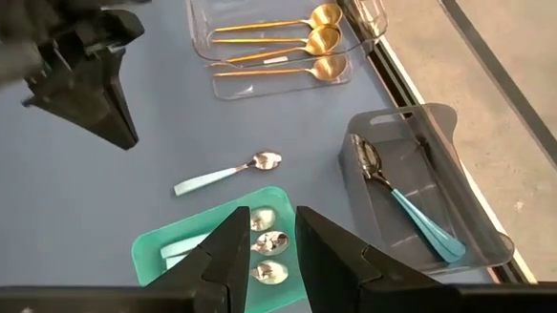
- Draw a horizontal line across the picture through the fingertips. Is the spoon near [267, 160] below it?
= no
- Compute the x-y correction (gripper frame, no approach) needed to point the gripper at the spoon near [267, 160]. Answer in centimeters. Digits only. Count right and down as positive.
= [1.4, 8.8]
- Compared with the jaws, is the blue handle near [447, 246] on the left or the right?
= right
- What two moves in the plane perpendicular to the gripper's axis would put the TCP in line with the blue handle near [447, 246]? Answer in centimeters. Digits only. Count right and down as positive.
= [23.5, 16.8]
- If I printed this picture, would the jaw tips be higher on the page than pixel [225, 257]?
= yes
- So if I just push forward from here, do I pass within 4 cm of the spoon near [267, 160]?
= no
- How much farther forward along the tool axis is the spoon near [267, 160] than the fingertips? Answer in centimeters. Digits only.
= 32.1
